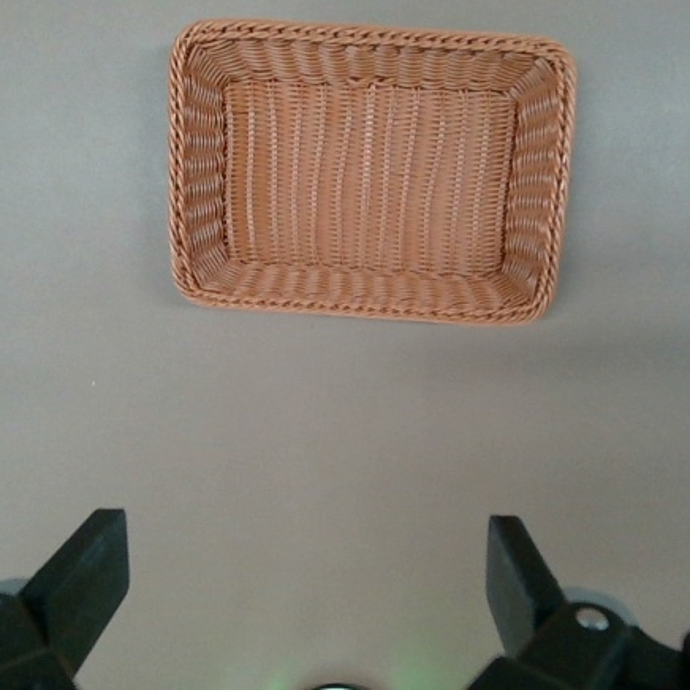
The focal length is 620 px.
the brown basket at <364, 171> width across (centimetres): 34.2
